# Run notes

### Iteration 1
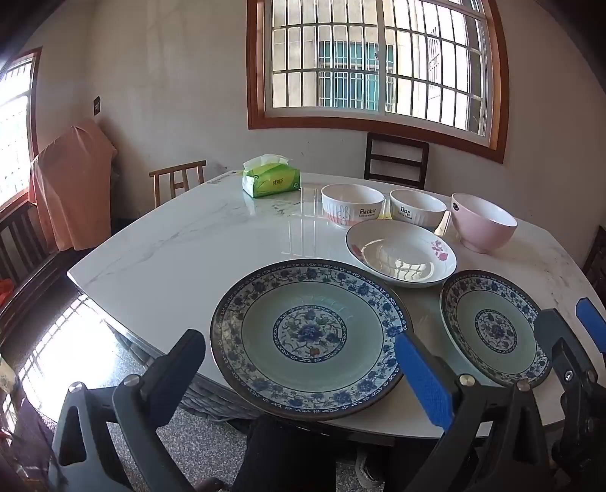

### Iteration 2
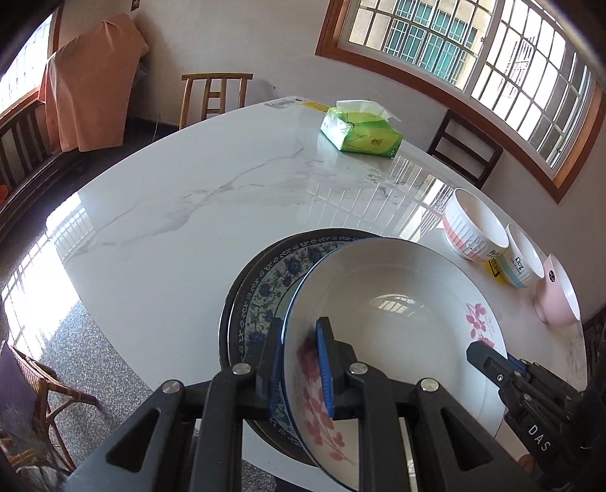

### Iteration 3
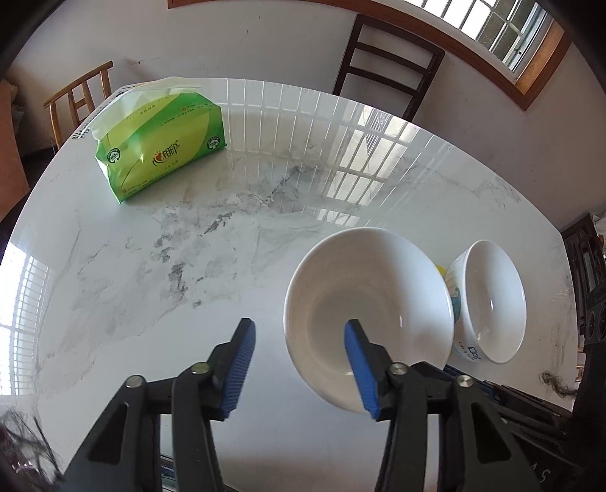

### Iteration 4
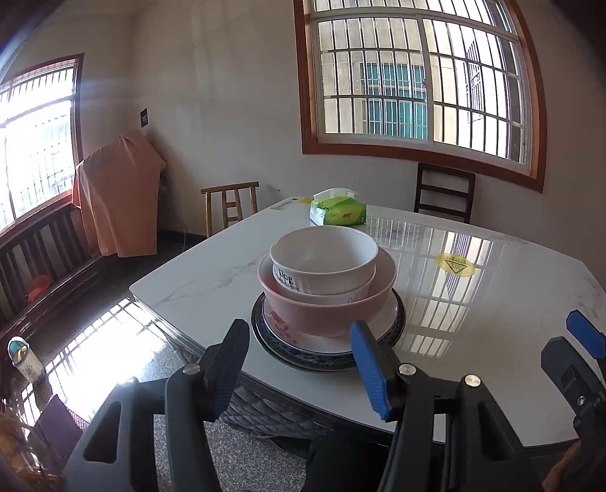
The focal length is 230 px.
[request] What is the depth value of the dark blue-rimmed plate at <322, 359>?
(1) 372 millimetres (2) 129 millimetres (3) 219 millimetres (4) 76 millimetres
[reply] (3) 219 millimetres
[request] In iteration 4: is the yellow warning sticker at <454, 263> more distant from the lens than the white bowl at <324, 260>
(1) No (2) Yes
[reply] (2) Yes
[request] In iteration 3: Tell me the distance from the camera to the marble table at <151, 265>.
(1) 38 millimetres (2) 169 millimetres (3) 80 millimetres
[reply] (2) 169 millimetres
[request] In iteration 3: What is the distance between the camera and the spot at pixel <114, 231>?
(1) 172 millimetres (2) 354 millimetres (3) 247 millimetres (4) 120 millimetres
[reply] (1) 172 millimetres
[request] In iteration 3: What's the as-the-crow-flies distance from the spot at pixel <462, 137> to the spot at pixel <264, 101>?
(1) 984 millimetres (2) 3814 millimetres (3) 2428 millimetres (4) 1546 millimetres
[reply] (1) 984 millimetres
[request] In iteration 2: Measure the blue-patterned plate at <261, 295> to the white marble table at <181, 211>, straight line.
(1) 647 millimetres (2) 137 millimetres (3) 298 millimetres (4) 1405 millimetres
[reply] (2) 137 millimetres
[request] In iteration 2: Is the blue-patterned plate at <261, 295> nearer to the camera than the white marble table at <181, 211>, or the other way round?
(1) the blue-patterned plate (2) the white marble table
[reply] (1) the blue-patterned plate
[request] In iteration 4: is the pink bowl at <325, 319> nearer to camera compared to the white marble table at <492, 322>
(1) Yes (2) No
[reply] (1) Yes
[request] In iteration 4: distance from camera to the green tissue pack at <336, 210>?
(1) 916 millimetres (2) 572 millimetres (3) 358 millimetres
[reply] (2) 572 millimetres
